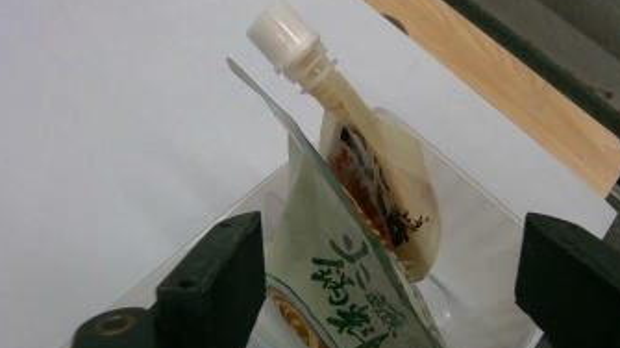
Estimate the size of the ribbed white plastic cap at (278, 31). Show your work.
True size ≈ 1.7 cm
Endpoints: (263, 13), (299, 56)
Size in the image = sqrt((299 - 263)^2 + (56 - 13)^2) = 56 px
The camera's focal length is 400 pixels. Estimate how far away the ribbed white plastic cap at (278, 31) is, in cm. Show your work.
Depth = focal length * true size / size in the image = 400 * 1.7 / 56 = 12.1 cm
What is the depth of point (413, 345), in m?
0.144
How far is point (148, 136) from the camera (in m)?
0.271
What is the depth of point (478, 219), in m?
0.231
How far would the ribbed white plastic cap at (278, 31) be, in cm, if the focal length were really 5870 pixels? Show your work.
Depth = focal length * true size / size in the image = 5870 * 1.7 / 56 = 178.2 cm
